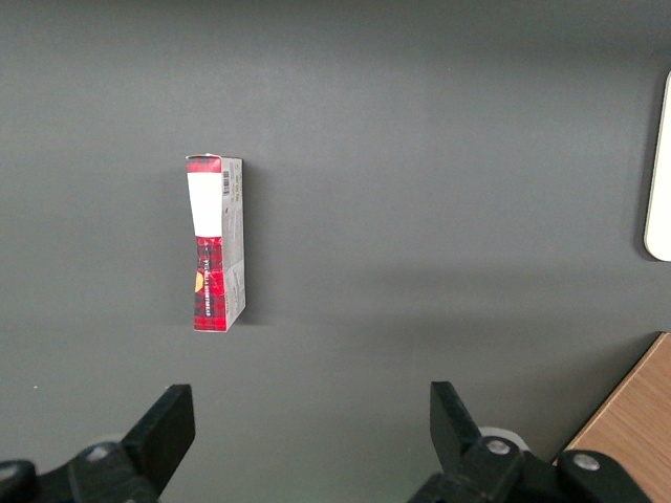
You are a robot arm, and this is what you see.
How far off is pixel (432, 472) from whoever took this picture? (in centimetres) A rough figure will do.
67 centimetres
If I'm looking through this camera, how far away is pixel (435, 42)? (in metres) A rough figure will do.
0.49 metres
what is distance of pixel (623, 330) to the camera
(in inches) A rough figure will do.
23 inches
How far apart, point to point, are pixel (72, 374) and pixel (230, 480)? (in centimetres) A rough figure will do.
28 centimetres
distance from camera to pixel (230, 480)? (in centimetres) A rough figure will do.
63 centimetres
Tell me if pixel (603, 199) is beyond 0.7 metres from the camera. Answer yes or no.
No
